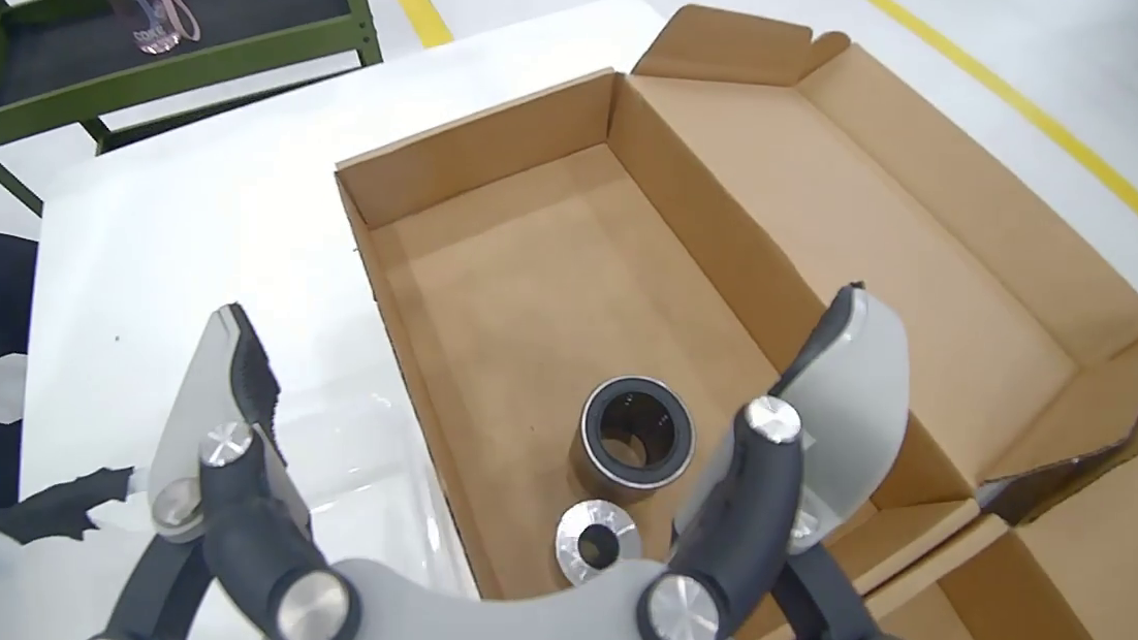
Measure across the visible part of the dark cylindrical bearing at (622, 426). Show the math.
Actual size ≈ 5.0 cm
Opposite edges: (601, 384), (655, 489)
Size in the image = √((655 − 601)² + (489 − 384)²) = 118 px
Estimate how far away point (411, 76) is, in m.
0.452
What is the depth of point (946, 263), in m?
0.319
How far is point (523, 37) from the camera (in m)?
0.471
